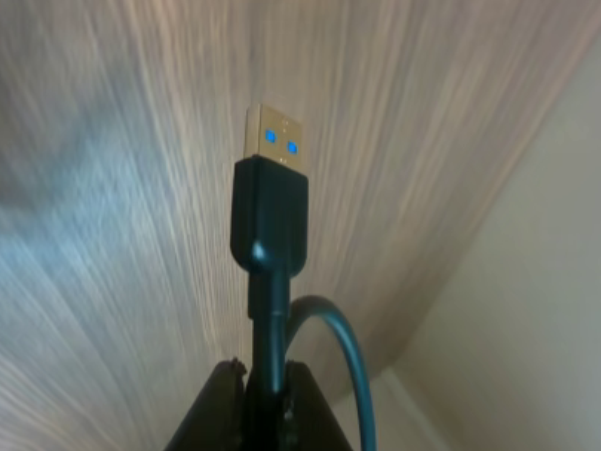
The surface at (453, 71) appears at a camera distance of 13in.
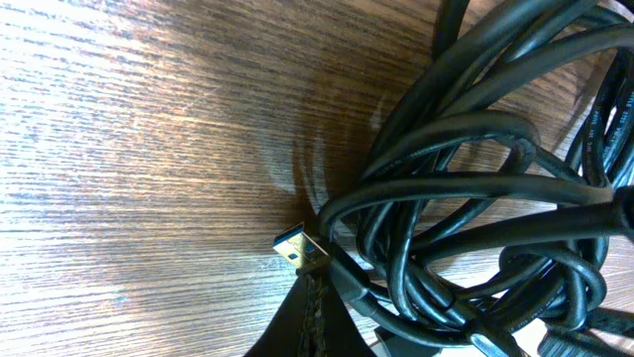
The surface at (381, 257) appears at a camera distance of 4in.
